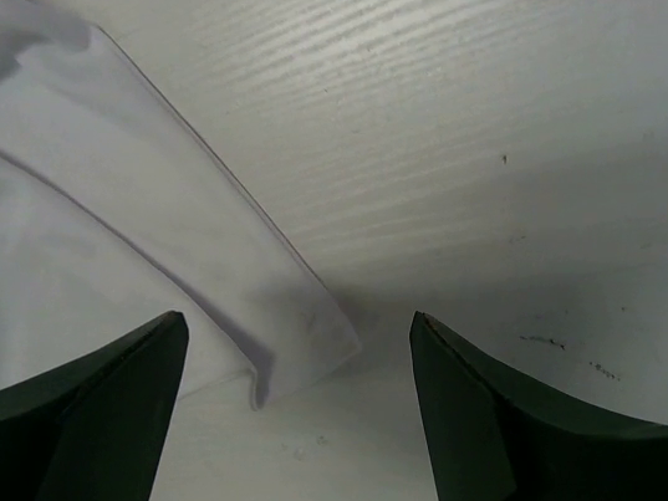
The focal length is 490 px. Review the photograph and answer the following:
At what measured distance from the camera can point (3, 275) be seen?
0.232 meters

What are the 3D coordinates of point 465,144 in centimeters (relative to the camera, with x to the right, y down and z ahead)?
(4.3, -3.5, 16.3)

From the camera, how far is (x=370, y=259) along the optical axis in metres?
0.182

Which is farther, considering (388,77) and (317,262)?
(317,262)

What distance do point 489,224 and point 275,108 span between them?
3.36 inches

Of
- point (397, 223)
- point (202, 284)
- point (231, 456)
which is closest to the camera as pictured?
point (397, 223)

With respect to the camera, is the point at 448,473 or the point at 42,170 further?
the point at 42,170

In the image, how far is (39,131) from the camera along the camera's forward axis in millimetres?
204

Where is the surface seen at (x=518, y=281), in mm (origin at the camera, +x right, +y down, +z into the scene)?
(64, 11, 171)

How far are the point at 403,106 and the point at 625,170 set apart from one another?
0.072 metres

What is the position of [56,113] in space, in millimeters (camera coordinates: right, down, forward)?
(-115, -57, 199)

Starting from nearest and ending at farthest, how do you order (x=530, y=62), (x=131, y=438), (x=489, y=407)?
1. (x=489, y=407)
2. (x=131, y=438)
3. (x=530, y=62)

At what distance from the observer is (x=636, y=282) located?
16.1 centimetres

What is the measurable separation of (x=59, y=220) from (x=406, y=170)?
0.507 feet

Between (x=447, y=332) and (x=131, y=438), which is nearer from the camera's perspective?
(x=131, y=438)

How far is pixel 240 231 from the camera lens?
0.192 m

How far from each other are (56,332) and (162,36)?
150 mm

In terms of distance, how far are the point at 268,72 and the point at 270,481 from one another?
0.181 meters

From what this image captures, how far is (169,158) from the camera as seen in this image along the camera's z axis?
191mm

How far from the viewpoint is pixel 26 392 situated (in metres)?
0.082

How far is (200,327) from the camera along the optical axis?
0.690ft

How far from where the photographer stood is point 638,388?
17.0 cm

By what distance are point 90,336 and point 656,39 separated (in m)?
0.248
